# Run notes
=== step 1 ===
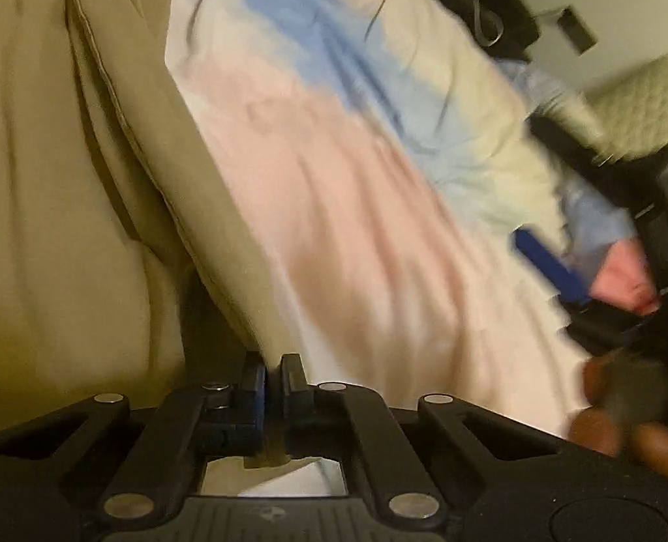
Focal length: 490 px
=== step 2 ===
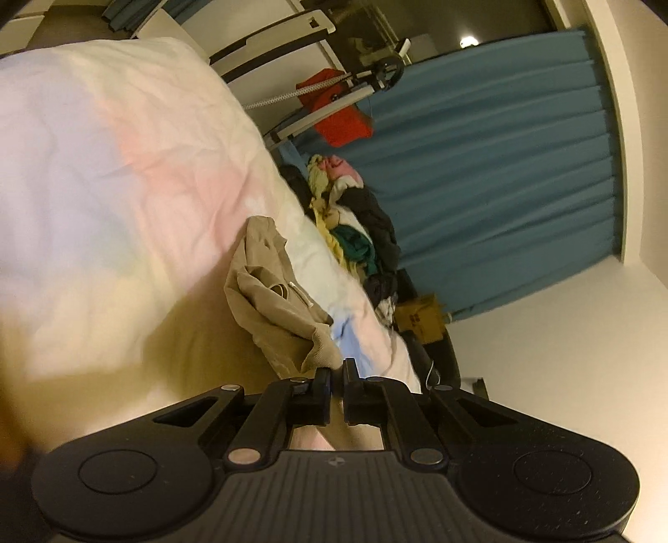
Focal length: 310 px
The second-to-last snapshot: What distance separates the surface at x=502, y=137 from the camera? About 711 millimetres
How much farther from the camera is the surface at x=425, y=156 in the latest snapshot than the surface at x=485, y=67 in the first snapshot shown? 754 millimetres
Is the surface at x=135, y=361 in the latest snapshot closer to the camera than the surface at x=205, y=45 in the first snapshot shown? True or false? True
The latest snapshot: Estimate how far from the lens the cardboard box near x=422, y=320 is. About 1963 millimetres
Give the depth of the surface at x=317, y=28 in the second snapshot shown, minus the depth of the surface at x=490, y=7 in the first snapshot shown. -677 millimetres
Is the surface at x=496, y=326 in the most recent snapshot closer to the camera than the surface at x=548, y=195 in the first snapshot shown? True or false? False
